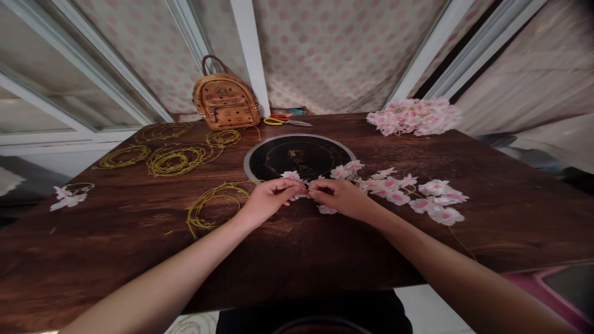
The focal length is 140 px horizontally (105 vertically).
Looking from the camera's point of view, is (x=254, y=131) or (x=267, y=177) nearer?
(x=267, y=177)

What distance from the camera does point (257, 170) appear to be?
38.7 cm

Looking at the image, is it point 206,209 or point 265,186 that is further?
point 206,209

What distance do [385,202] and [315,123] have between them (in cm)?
43.5

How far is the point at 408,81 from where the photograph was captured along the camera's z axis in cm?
59.1

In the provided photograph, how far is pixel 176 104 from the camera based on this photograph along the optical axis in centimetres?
63.5

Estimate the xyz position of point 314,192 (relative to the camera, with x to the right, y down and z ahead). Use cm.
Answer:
(4.4, 6.6, 26.1)

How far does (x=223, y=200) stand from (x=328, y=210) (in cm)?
22.3

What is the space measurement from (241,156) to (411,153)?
0.506 meters

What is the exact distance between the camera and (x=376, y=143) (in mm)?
467

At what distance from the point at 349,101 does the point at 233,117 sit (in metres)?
0.562

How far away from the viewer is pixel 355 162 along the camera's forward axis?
1.159 feet

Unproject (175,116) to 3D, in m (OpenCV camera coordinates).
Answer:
(-0.571, -0.322, 0.721)

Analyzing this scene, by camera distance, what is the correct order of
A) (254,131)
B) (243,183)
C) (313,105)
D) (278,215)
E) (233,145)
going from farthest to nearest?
(313,105)
(254,131)
(233,145)
(243,183)
(278,215)

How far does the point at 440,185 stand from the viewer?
293 mm

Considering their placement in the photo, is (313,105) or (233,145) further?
(313,105)

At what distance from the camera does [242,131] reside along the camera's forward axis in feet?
1.802

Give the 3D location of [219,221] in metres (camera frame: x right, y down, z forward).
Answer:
(-0.138, 0.146, 0.282)

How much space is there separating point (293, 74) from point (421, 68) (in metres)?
0.489

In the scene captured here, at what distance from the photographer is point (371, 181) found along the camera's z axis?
29.3cm

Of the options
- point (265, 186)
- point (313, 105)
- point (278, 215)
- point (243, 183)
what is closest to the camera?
point (265, 186)

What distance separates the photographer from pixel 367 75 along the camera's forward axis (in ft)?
1.959

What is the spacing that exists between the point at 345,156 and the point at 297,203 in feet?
0.760
